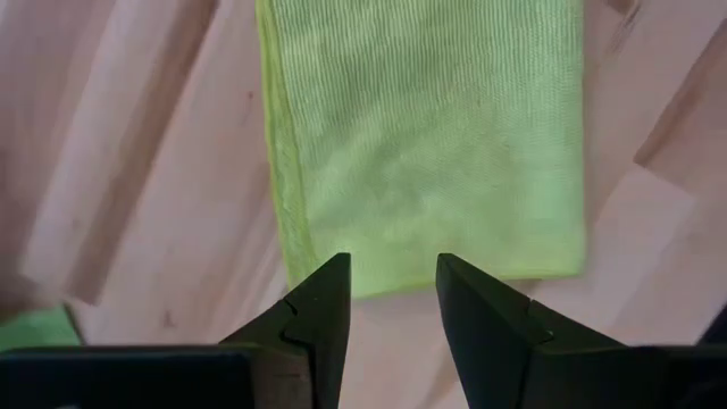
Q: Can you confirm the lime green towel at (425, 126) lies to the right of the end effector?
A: Yes.
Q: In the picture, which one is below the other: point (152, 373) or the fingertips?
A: Point (152, 373).
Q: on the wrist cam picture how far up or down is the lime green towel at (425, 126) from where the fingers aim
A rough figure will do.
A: Up 3 cm.
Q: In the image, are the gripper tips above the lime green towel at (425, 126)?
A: No.
